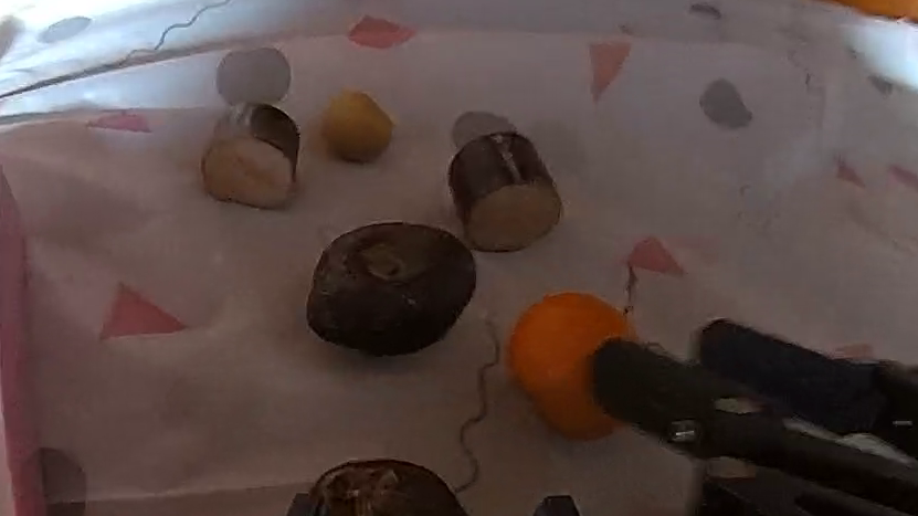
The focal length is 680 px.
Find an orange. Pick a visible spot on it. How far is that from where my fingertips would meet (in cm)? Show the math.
Where the fingertips would meet: at (429, 507), depth: about 13.1 cm
Orange: at (550, 348), depth: about 17.4 cm
Ahead = object depth - fingertip depth = 17.4 - 13.1 = 4.3 cm
Right of the fingertips: about 3.1 cm
Down from the fingertips: about -3.0 cm
Total distance = sqrt(ahead^2 + right^2 + down^2) = sqrt(4.3^2 + 3.1^2 + (-3.0)^2) = 6.1 cm
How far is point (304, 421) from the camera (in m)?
0.180
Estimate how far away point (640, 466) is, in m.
0.188
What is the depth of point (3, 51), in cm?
28.0
